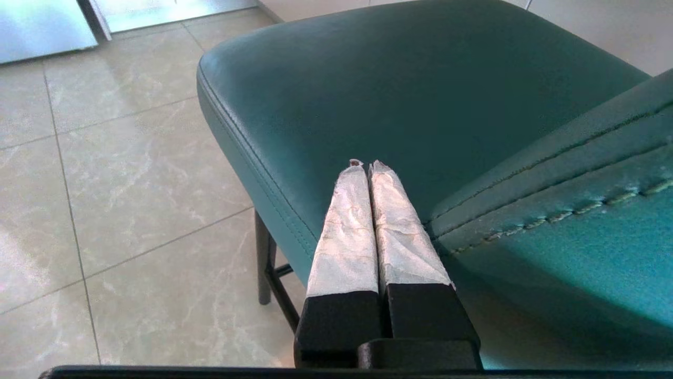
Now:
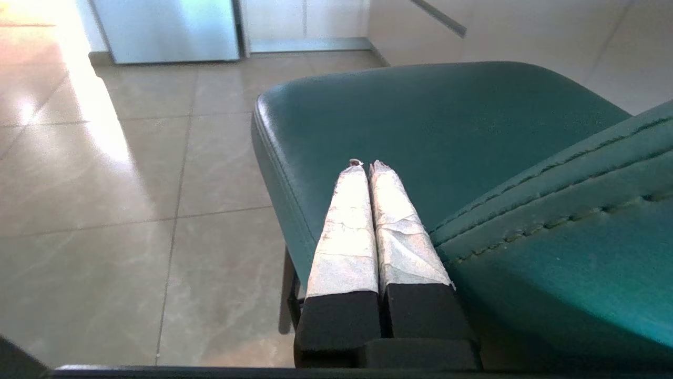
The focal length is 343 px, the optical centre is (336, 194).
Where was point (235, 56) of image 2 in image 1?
[92, 41]
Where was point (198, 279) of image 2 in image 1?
[142, 348]
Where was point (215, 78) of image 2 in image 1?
[74, 75]
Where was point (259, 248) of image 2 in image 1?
[205, 283]
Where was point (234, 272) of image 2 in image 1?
[185, 324]
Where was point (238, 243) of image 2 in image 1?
[178, 286]
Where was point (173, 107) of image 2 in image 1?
[26, 127]
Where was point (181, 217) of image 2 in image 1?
[90, 275]
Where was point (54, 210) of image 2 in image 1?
out of view
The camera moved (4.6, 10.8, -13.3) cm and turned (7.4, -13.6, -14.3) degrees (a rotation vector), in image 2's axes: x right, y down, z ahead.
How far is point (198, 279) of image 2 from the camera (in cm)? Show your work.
In image 1: (142, 348)
Lens distortion: small
Corrected for the turn = (142, 348) rotated by (-7.4, 13.6, 14.3) degrees = (196, 342)
Disparity in y = 342 - 279 = 63 px
Pixels from centre = 342 - 194 = 148 px
Depth = (focal length × move down - pixels from centre × move ahead) / disparity = (343 × 10.8 - 148 × (-13.3)) / 63 = (3704.4 - (-1968.4)) / 63 = 5672.8 / 63 = 90.0 cm
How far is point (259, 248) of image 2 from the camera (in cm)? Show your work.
In image 1: (205, 283)
Lens distortion: small
Corrected for the turn = (205, 283) rotated by (-7.4, 13.6, 14.3) degrees = (266, 299)
Disparity in y = 299 - 248 = 51 px
Pixels from centre = 299 - 194 = 105 px
Depth = (focal length × move down - pixels from centre × move ahead) / disparity = (343 × 10.8 - 105 × (-13.3)) / 51 = (3704.4 - (-1396.5)) / 51 = 5100.9 / 51 = 100.0 cm
